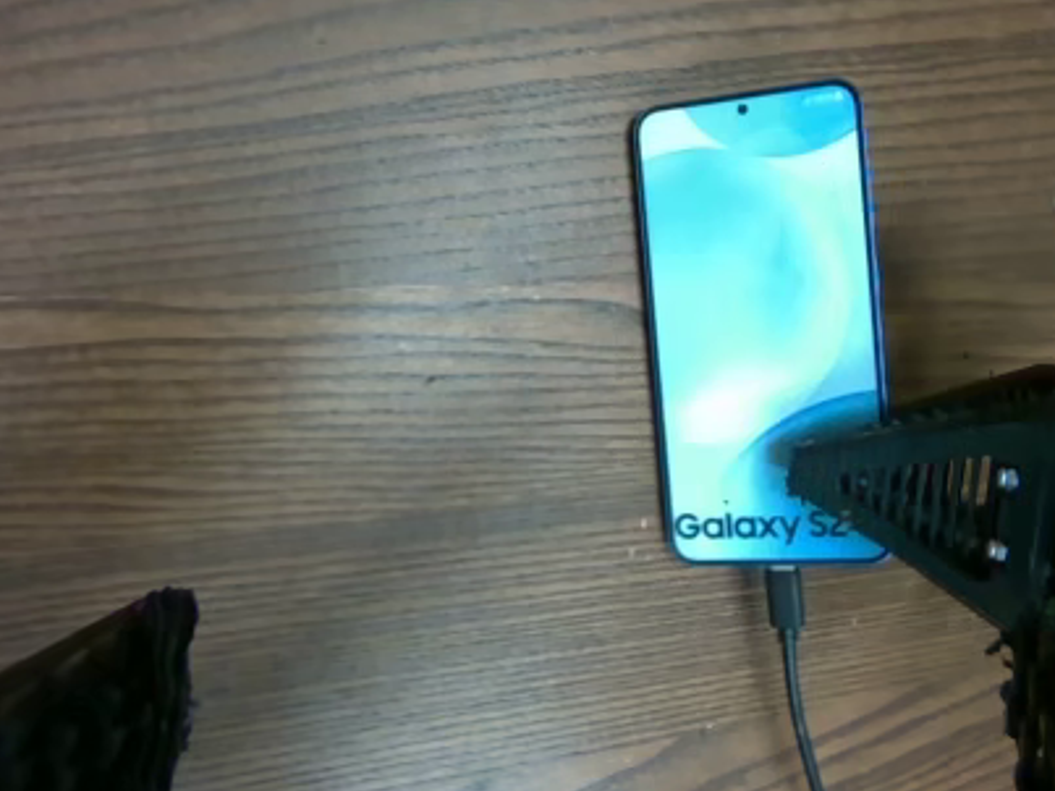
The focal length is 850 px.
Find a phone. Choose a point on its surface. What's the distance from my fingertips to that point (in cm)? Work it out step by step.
Where the fingertips would meet: pixel (605, 652), depth ≈ 9.5 cm
Phone: pixel (755, 200), depth ≈ 29.4 cm
Ahead = object depth − fingertip depth = 29.4 − 9.5 = 19.9 cm
Right of the fingertips ≈ 5.0 cm
Down from the fingertips ≈ -8.6 cm
Total distance = √(ahead² + right² + down²) = √(19.9² + 5.0² + (-8.6)²) = 22.2 cm
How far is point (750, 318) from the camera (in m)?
0.293
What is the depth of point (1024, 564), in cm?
22.2
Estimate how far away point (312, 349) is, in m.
0.262
